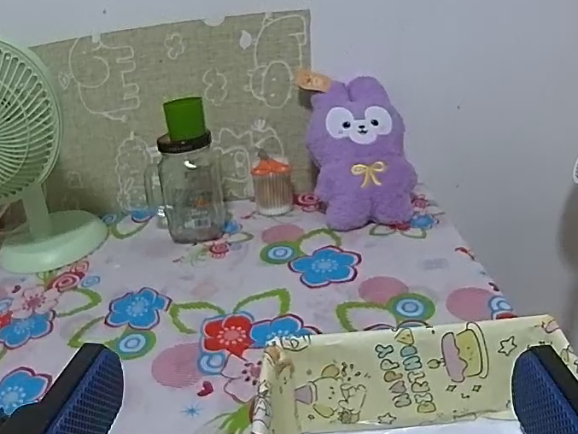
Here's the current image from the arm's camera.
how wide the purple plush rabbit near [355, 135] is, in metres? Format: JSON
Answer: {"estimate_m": 0.119}
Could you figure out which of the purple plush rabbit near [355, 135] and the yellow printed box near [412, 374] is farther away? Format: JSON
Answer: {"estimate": "purple plush rabbit"}
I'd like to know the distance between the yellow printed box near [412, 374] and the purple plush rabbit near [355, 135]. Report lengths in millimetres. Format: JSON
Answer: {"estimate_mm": 415}
